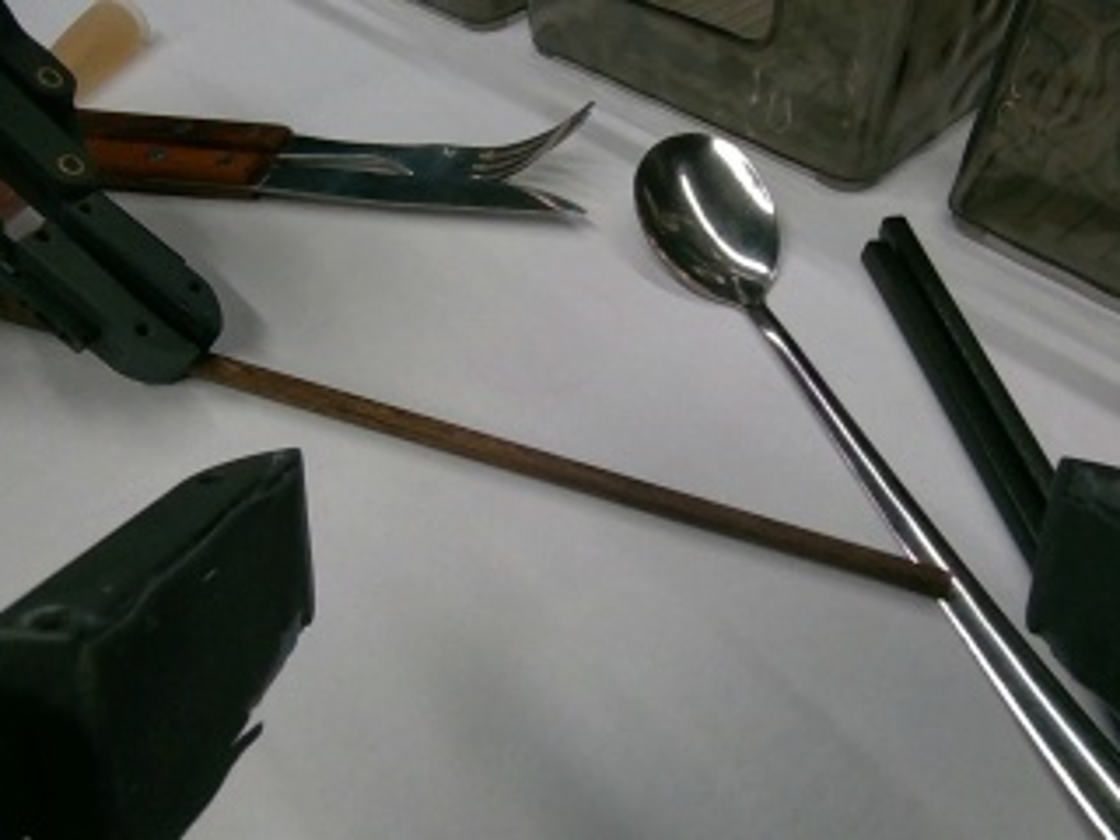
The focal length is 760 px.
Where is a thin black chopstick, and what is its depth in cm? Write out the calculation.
Pixel: (995, 435)
Edges: (938, 401), (994, 371)
Size in pixels = sqrt((994 - 938)**2 + (401 - 371)**2) = 64 px
Actual size ~ 1.3 cm
Depth = focal length * actual size / size in pixels = 760 * 1.3 / 64 = 15.4 cm
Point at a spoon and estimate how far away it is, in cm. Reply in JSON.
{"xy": [708, 208], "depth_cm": 19.4}
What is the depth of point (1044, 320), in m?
0.179
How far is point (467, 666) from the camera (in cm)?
13.7
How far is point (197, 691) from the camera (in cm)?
6.3
